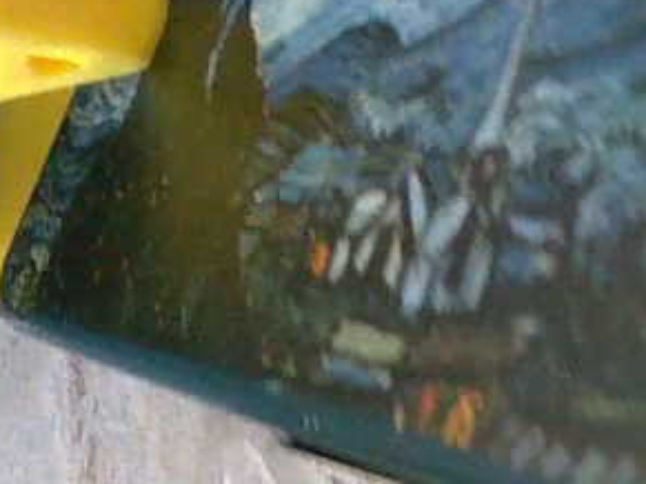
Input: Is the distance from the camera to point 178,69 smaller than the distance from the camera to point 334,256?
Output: nope
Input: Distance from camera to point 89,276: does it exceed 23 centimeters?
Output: nope
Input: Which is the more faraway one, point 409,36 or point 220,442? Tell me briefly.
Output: point 220,442
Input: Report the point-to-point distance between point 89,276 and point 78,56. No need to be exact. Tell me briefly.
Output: Approximately 3 centimeters.
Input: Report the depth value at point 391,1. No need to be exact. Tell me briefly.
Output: About 9 centimeters.
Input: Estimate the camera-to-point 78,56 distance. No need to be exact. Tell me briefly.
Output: Roughly 12 centimeters.
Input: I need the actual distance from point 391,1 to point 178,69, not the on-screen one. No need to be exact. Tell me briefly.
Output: I'd say 4 centimeters.
